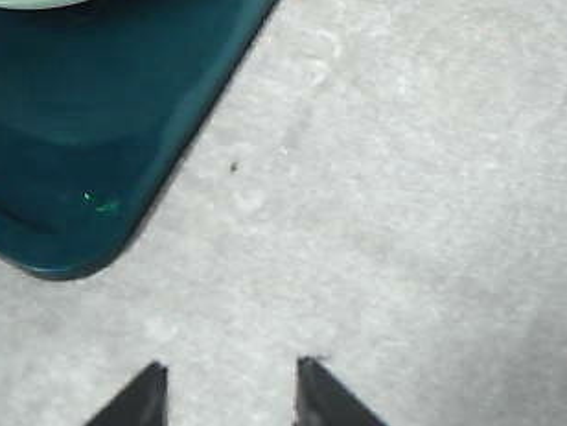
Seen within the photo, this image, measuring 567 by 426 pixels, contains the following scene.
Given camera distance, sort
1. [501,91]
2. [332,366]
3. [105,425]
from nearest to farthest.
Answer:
1. [105,425]
2. [332,366]
3. [501,91]

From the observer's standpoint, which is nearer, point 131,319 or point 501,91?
point 131,319

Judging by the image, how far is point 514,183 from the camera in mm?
273

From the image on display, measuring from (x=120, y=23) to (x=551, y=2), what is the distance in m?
0.153

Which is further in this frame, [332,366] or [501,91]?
[501,91]

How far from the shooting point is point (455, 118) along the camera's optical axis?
0.282m

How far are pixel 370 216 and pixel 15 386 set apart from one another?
0.123 m

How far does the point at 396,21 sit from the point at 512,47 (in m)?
0.041

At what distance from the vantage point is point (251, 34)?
0.966 ft

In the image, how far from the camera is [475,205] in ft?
0.889

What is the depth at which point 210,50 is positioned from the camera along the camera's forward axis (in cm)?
29.1

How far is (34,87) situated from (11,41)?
0.88 inches

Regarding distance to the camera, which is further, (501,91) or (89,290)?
(501,91)

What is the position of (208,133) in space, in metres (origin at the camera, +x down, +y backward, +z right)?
(-0.027, -0.284, -0.026)

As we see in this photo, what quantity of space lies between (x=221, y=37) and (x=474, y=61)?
0.088 metres

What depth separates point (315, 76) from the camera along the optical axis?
0.291 m

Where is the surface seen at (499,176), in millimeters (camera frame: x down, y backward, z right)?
(-12, -274, 70)

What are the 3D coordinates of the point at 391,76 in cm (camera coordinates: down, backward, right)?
(-4.7, -28.9, 3.7)

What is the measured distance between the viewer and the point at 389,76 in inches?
11.39

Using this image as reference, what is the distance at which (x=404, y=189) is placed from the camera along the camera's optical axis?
0.274m

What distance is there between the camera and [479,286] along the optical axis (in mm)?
261

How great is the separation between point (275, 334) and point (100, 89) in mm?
106

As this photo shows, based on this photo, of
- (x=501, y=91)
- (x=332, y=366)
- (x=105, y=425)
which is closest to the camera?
(x=105, y=425)
